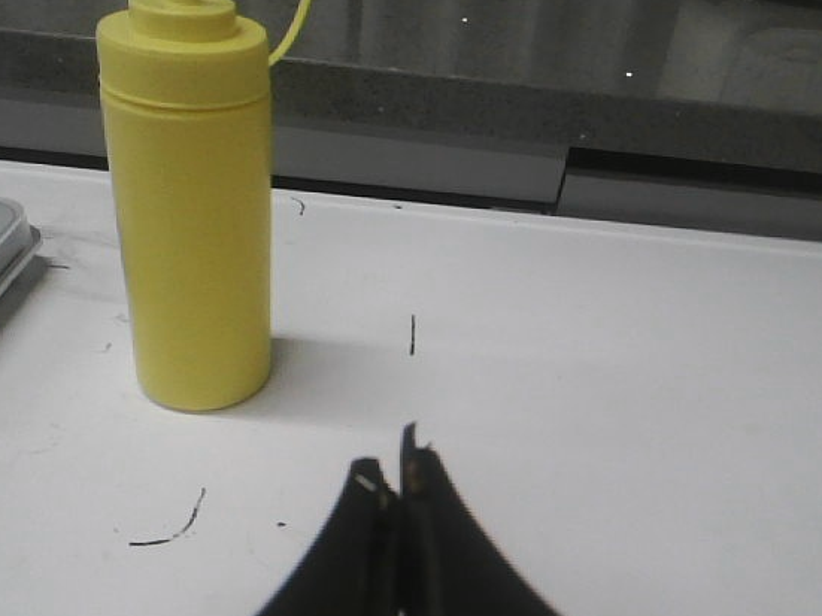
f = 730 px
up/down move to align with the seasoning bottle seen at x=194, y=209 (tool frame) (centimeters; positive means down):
-1
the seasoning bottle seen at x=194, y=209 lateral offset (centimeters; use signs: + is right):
-8
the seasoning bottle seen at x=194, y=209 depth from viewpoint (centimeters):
28
